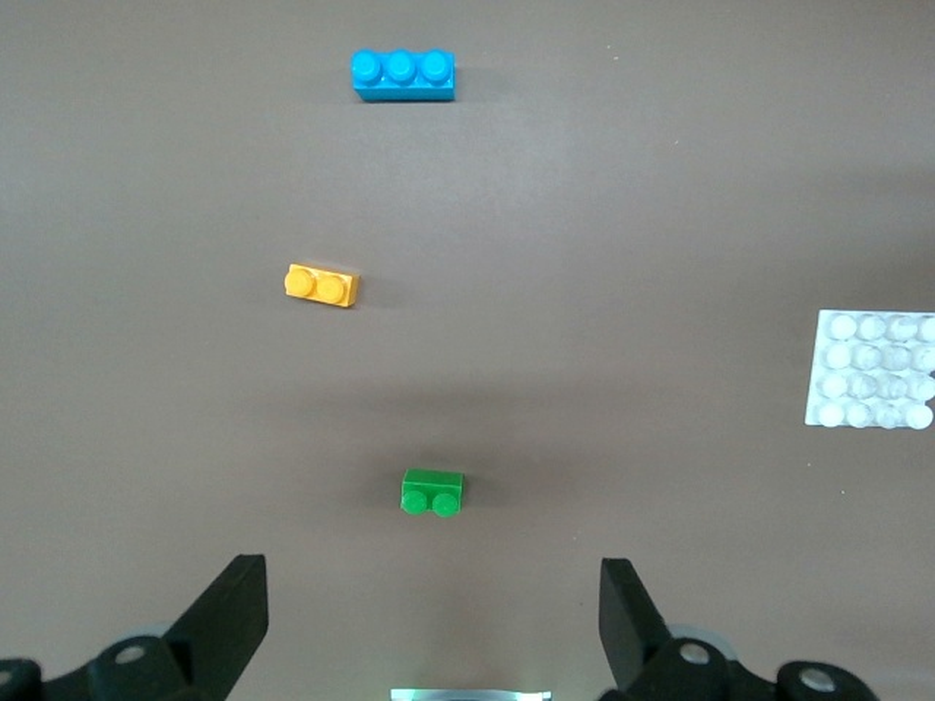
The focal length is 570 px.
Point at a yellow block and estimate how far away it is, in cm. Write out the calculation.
Location: (323, 285)
Edge pixels: (285, 279), (356, 292)
Size in pixels = √((356 − 285)² + (292 − 279)²) = 72 px
Real size ≈ 6.9 cm
Depth = focal length × real size / size in pixels = 570 × 6.9 / 72 = 54.6 cm
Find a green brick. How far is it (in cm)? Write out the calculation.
Location: (434, 494)
Edge pixels: (402, 491), (462, 494)
Size in pixels = √((462 − 402)² + (494 − 491)²) = 60 px
Real size ≈ 6.3 cm
Depth = focal length × real size / size in pixels = 570 × 6.3 / 60 = 59.9 cm
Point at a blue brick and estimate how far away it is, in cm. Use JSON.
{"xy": [405, 75], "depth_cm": 51.5}
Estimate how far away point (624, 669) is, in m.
0.124
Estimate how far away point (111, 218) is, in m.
0.583
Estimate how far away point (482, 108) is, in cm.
56.4
